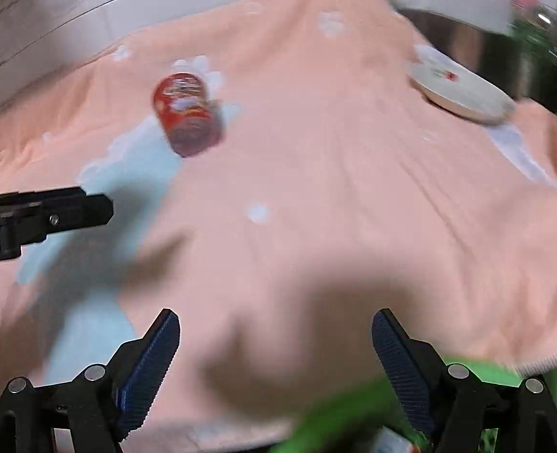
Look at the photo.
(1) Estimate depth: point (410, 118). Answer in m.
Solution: around 0.328 m
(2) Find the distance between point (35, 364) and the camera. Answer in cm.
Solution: around 17.1 cm
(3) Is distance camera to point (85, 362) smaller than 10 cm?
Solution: no
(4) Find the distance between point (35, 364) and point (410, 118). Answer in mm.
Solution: around 478 mm
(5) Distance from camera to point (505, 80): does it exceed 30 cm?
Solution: yes
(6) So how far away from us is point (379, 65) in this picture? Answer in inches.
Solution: around 15.5 in
